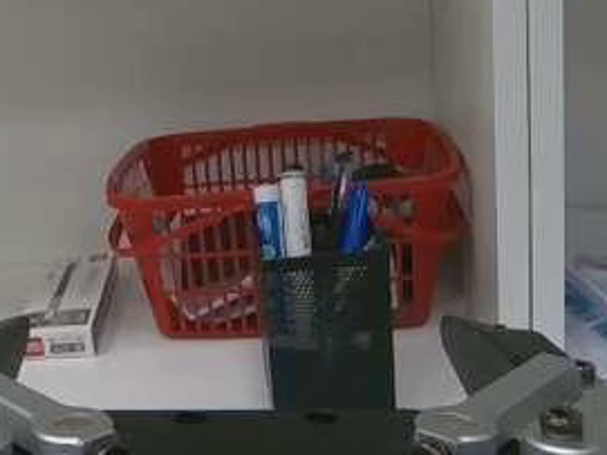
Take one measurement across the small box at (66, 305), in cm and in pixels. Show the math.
True size ≈ 5.8 cm
Endpoints: (32, 304), (108, 307)
Size in the image = sqrt((108 - 32)^2 + (307 - 304)^2) = 76 px
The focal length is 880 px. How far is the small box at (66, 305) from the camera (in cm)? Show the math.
Depth = focal length * true size / size in the image = 880 * 5.8 / 76 = 67.2 cm
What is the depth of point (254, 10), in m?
0.733
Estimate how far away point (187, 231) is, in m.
0.591
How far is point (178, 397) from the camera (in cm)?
56.2
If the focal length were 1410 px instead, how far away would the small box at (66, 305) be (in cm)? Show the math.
Depth = focal length * true size / size in the image = 1410 * 5.8 / 76 = 107.6 cm
